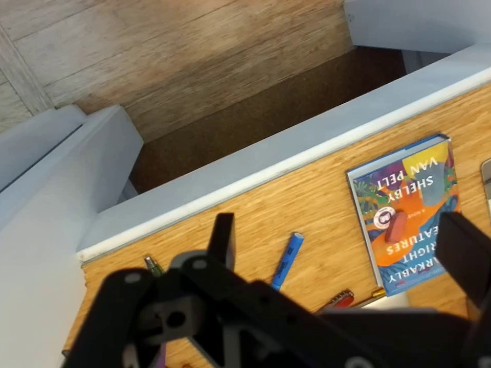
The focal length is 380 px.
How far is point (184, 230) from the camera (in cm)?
55.2
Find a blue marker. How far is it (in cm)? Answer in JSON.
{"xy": [295, 242], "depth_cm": 58.9}
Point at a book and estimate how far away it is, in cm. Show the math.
Position in the image: (404, 183)
Edge pixels: (362, 229), (458, 202)
Apparent size = sqrt((458 - 362)**2 + (229 - 202)**2) = 100 px
Real size ~ 16.2 cm
Depth = focal length * real size / apparent size = 380 * 16.2 / 100 = 61.6 cm
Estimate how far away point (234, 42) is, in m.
1.211
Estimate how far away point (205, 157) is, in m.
1.338
